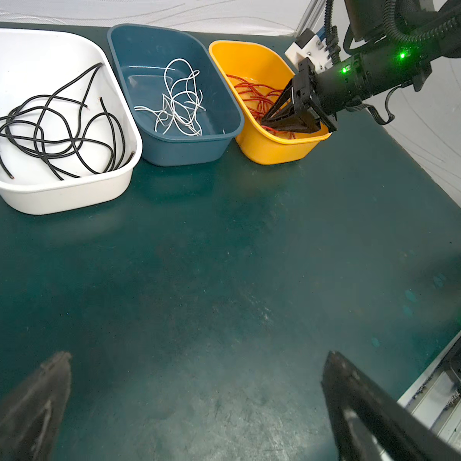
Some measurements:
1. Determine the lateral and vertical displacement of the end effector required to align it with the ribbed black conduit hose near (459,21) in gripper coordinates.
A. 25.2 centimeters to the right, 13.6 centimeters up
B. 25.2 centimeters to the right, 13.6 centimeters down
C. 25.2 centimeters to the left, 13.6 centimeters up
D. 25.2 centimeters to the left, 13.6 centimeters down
A
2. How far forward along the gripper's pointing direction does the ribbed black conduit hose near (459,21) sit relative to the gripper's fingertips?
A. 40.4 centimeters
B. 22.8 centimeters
B
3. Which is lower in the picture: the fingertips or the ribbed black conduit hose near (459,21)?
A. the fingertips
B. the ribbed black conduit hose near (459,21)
A
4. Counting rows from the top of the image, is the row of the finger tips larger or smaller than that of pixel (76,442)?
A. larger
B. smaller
B
